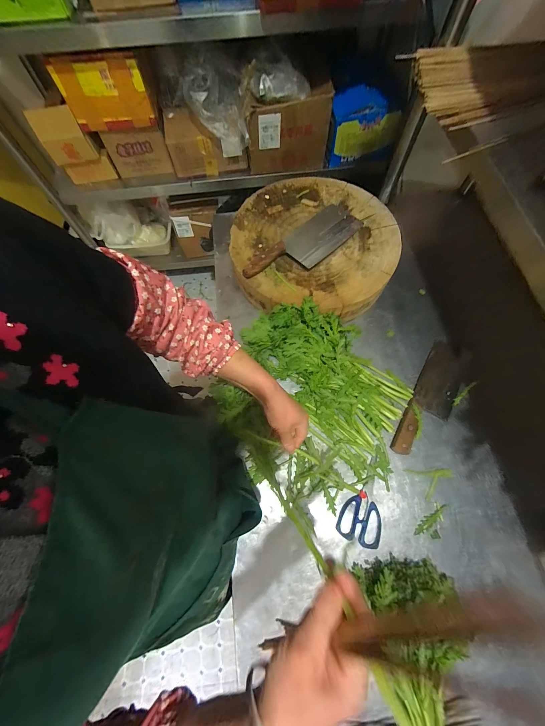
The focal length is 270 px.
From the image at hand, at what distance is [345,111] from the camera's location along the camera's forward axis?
0.928 meters

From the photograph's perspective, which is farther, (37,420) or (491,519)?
(491,519)

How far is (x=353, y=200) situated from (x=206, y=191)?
0.741m

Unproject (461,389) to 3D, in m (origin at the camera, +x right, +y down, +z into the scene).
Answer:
(0.414, 0.059, 0.583)

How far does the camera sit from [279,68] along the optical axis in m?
0.862

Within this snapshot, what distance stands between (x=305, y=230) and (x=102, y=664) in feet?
2.454

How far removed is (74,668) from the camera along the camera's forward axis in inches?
6.84

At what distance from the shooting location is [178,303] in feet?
1.234

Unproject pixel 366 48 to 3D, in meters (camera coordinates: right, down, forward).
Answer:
(0.320, -1.071, 0.906)

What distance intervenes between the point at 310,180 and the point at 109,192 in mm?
924

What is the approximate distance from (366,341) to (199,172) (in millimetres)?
987

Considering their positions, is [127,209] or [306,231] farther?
[127,209]

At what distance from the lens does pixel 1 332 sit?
0.166 meters

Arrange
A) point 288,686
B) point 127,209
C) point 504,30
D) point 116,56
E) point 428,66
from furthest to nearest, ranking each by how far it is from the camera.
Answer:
point 127,209 → point 116,56 → point 504,30 → point 428,66 → point 288,686

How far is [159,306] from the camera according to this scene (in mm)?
348

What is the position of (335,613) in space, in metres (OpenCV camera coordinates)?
(0.051, 0.203, 0.216)

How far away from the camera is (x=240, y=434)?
19.18 inches

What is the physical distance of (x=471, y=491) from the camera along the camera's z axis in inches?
20.21

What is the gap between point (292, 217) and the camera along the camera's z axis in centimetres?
67.6

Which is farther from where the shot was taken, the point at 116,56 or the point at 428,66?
the point at 116,56

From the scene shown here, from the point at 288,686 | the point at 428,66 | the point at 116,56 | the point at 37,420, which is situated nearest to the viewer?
the point at 37,420

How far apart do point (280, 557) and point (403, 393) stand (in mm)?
414

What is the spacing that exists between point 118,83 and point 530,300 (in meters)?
1.362
